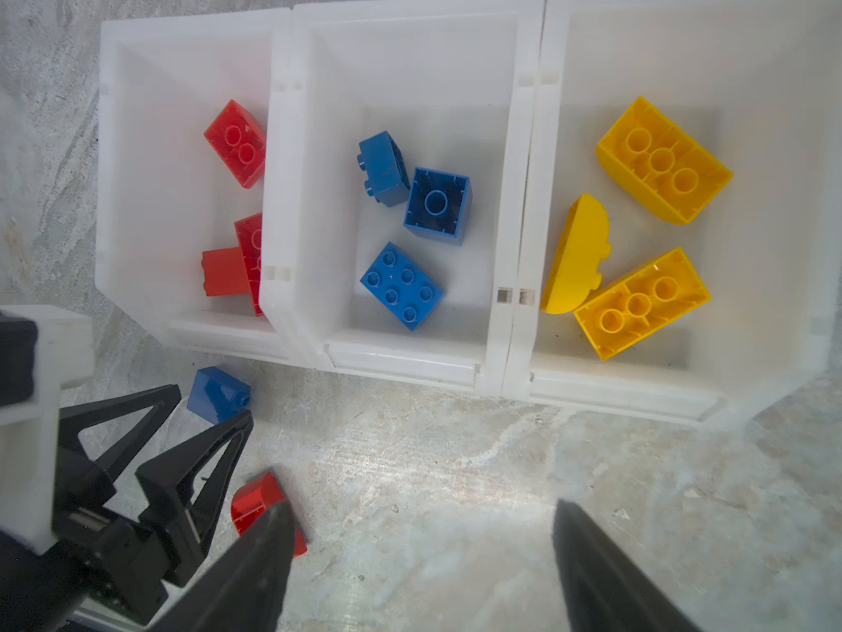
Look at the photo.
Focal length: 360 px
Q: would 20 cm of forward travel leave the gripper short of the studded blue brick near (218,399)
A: No.
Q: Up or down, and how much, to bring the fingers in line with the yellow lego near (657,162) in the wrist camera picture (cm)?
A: up by 7.1
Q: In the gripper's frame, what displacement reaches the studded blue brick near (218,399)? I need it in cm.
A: left by 16.3, down by 8.4, forward by 15.2
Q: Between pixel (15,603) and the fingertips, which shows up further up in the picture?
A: The fingertips.
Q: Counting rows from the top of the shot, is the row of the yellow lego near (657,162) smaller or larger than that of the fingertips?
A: Smaller.
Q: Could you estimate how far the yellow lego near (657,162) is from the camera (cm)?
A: 20.3
